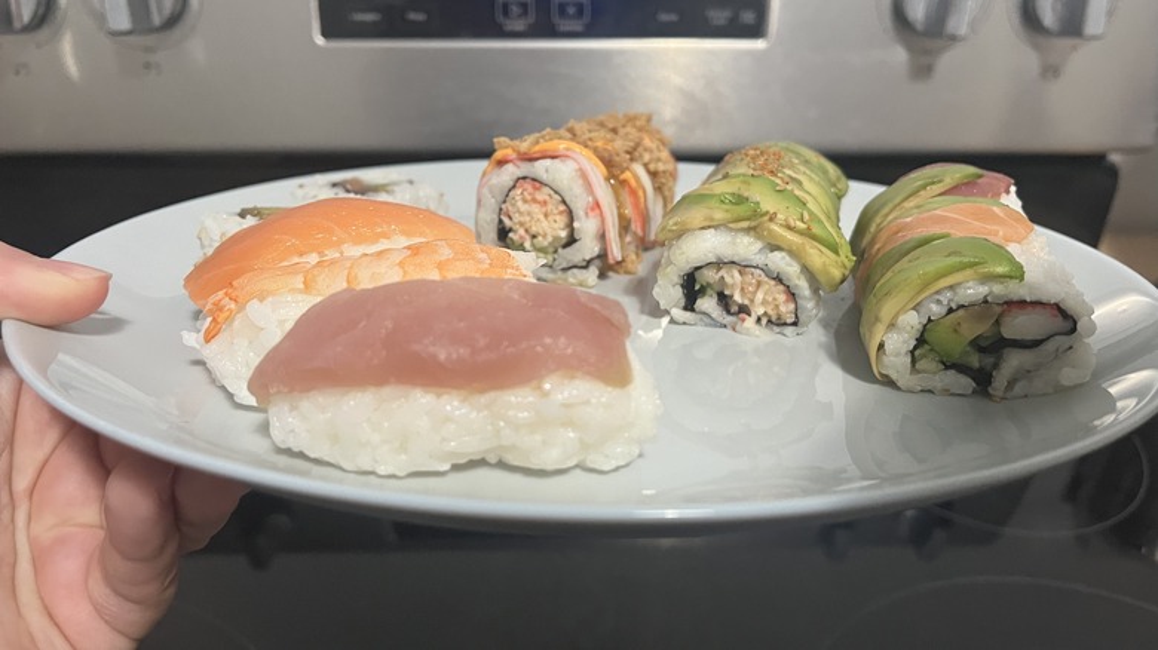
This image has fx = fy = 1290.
Could you tell me how long the sushi rice near <471, 426> is in the real world? I need it in millimetres. A rough figure will do. 63 millimeters.
The avocado-topped roll near <967, 293> or the sushi rice near <471, 426>: which one is farther away from the camera? The avocado-topped roll.
Does the avocado-topped roll near <967, 293> surpass 60 millimeters in width? True or false? False.
